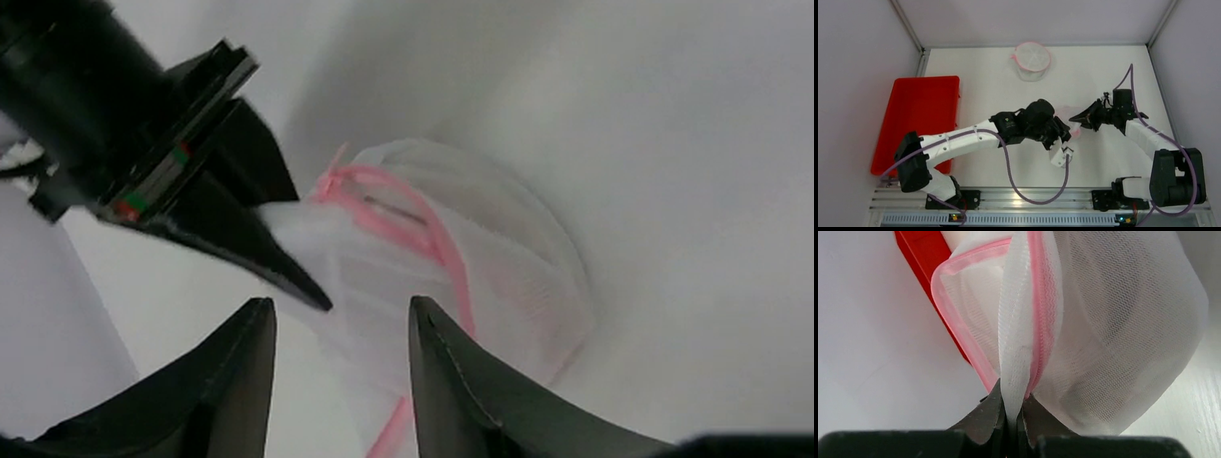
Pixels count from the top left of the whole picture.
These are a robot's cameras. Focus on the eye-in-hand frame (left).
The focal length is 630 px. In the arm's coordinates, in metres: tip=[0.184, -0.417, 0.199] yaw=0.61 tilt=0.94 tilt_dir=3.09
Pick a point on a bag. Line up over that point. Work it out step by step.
Bag: at (456, 266)
Spot straight below the gripper: (658, 179)
Gap right in the image ≈ -0.029 m
Gap up in the image ≈ -0.020 m
Image right, in the arm's axes = (cos(yaw), sin(yaw)) = (cos(0.61), sin(0.61)) = (0.820, 0.573)
Image up, in the arm's axes = (-sin(yaw), cos(yaw)) = (-0.573, 0.820)
Move = gap right * image right + gap up * image up = -0.029 * (0.820, 0.573) + (-0.020) * (-0.573, 0.820) = (-0.012, -0.033) m
Target = tip + move = (0.184, -0.417) + (-0.012, -0.033) = (0.172, -0.450) m
Distance to move = sqrt((-0.012)^2 + (-0.033)^2) = 0.035 m
Lined up already (within 0.02 m)? 0.035 >= 0.02, so no
